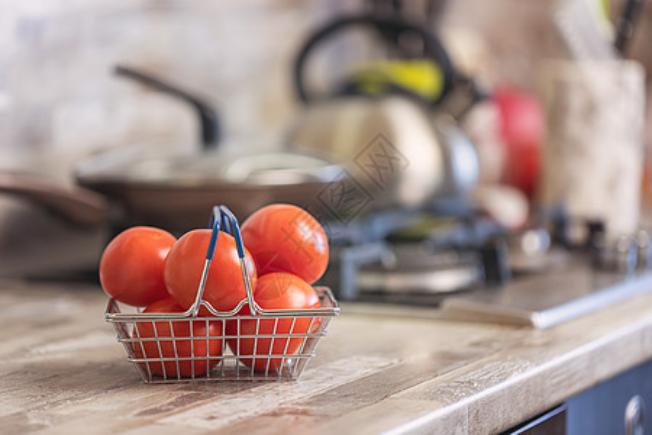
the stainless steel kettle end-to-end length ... 23 centimetres
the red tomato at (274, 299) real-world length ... 7 centimetres
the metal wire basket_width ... 15 centimetres
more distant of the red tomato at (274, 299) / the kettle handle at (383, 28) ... the kettle handle
